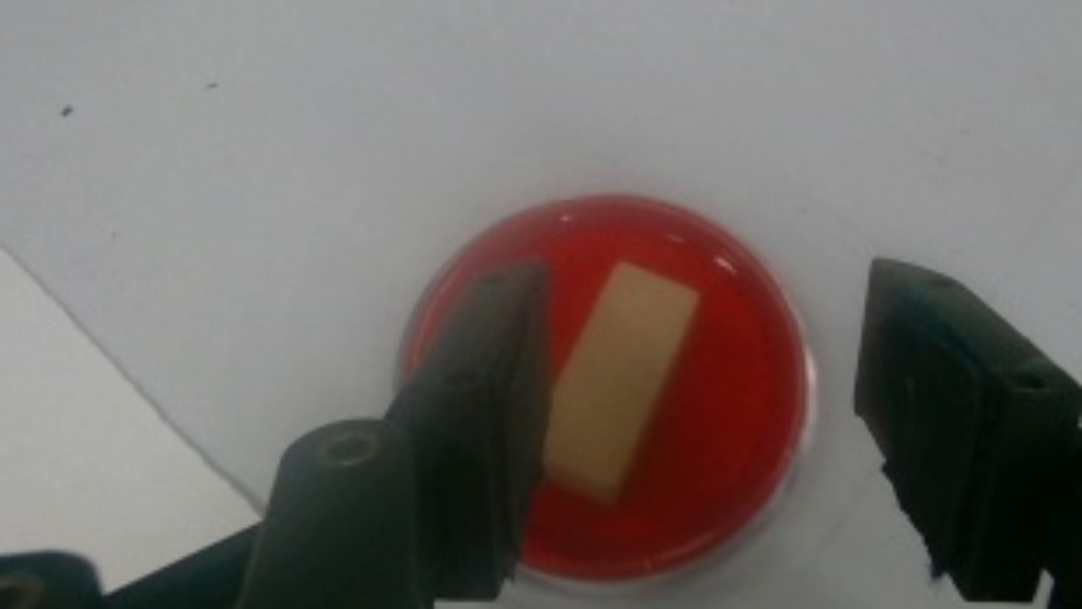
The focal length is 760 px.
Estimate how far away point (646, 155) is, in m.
0.182
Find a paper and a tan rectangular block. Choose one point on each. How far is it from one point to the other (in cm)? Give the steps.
Paper: at (26, 386), depth ~ 15.4 cm
Tan rectangular block: at (614, 383), depth ~ 13.4 cm
Difference in the image plane ~ 12.1 cm
Depth difference = 15.4 - 13.4 = 2.0 cm
Total distance = sqrt(difference in the image plane**2 + depth difference**2) = sqrt(12.1**2 + 2.0**2) = 12.3 cm
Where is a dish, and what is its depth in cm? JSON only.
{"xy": [730, 404], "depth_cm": 14.3}
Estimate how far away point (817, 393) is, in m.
0.159
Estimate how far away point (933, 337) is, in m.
0.082
